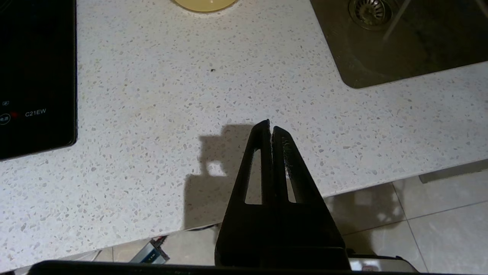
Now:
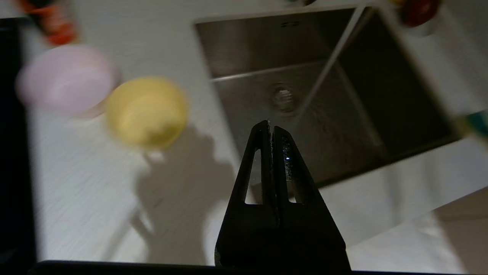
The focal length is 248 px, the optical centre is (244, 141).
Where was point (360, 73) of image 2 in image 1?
out of view
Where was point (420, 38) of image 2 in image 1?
out of view
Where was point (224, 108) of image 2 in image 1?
hidden
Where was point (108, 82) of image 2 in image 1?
out of view
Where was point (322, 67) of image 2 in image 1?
out of view
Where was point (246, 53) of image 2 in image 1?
out of view
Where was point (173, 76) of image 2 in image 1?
out of view
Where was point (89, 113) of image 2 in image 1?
out of view
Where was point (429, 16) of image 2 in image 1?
out of view
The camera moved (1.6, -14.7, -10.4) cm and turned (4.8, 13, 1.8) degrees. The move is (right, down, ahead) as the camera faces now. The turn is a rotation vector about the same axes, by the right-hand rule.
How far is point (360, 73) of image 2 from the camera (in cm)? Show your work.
In image 1: out of view, so can't triangulate
Depth by eye ~ 76.2 cm
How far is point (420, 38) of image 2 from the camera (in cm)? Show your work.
In image 1: out of view, so can't triangulate
Depth by eye ~ 64.0 cm
